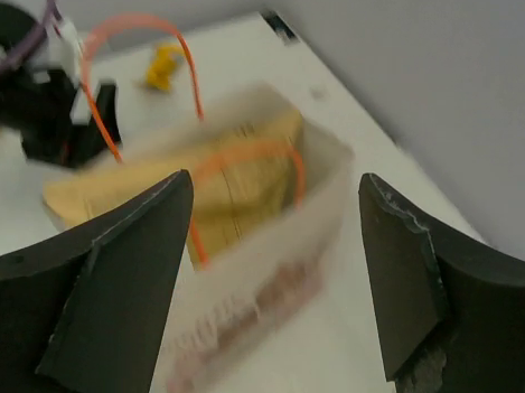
remaining stroke from the gripper tips to the bag near (x=260, y=290):
2.0 inches
the bag near (x=260, y=290) lateral position vs fingertips:
Left 0.9 inches
